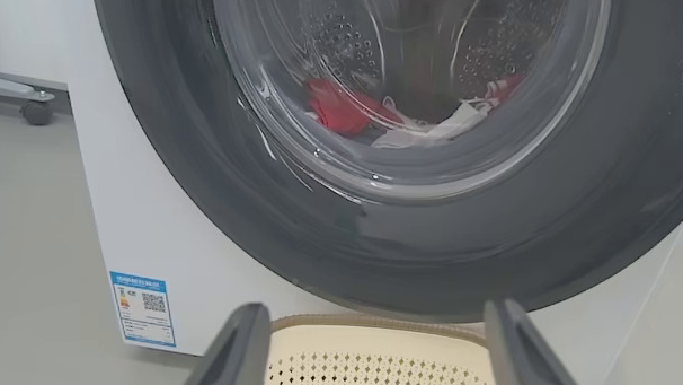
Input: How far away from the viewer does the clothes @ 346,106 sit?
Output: 54.2 cm
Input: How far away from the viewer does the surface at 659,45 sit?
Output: 39.4 cm
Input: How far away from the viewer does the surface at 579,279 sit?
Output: 40.1 cm
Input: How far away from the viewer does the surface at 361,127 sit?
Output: 53.9 cm
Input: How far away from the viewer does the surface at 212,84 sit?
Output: 50.0 cm
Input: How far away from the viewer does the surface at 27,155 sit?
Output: 112.3 cm
